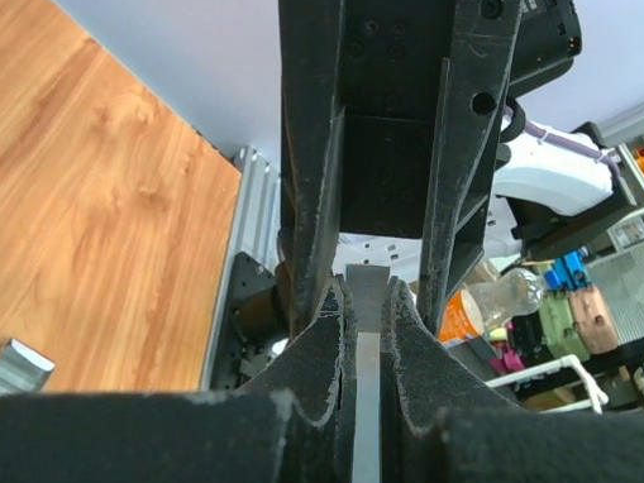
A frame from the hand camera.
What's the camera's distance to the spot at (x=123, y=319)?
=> roughly 21.1 in
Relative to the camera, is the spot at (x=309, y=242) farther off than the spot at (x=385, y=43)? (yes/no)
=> no
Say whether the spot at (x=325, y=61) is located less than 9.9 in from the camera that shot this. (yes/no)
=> yes
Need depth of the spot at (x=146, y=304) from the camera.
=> roughly 22.3 in
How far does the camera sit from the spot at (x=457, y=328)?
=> roughly 37.9 in
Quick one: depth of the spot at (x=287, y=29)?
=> roughly 7.1 in
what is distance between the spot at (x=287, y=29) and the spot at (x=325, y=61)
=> roughly 0.6 in
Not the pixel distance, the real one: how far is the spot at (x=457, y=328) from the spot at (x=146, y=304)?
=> roughly 22.9 in
